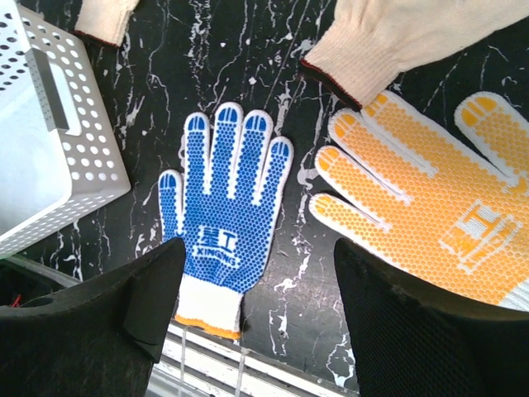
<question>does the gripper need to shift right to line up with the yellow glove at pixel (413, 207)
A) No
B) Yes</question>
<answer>B) Yes</answer>
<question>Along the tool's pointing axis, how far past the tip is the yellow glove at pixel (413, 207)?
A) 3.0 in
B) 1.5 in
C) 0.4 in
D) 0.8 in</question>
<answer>A) 3.0 in</answer>
